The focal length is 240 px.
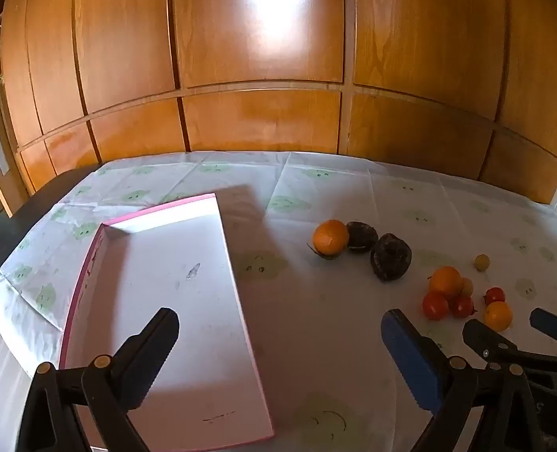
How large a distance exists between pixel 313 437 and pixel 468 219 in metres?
0.413

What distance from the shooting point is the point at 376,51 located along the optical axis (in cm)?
36.1

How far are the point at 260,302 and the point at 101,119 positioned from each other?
73.4 centimetres

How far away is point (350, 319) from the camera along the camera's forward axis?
0.208 meters

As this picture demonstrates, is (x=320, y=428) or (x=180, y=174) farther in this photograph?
(x=180, y=174)

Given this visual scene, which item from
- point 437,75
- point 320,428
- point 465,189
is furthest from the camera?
point 465,189

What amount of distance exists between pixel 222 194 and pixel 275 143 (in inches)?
8.77

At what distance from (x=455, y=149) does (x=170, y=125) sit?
70.0 cm

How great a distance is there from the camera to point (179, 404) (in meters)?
0.141

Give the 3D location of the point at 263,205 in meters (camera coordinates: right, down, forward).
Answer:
(-0.022, -0.030, 0.356)

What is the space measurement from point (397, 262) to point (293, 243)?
0.123 metres

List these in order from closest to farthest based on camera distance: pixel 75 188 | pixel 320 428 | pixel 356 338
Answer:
pixel 320 428
pixel 356 338
pixel 75 188

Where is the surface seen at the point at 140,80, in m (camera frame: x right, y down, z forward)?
(-0.352, -0.379, 0.465)

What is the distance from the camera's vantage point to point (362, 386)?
0.155 metres

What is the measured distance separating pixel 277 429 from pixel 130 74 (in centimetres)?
74.3

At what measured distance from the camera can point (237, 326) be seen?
203 mm

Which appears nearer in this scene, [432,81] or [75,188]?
[432,81]

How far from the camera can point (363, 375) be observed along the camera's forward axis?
0.163m

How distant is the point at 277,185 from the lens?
0.402 metres

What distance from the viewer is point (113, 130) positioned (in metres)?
0.566

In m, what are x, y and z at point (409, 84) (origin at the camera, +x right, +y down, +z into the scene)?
(0.269, -0.296, 0.386)

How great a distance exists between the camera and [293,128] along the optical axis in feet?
1.660

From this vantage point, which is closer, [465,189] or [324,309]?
[324,309]
